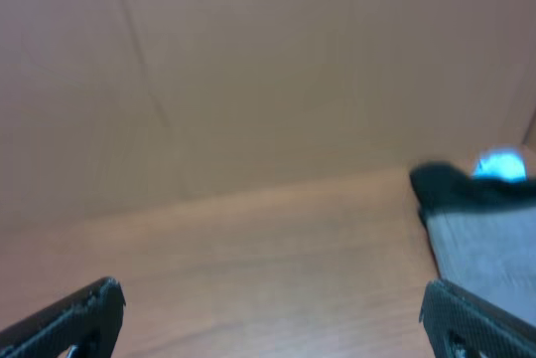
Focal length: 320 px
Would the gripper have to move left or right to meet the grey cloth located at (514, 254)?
Right
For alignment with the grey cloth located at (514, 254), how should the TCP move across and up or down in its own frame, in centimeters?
Right 30.6 centimeters; down 18.5 centimeters
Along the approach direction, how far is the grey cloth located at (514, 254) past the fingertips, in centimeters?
Around 25.9 centimeters
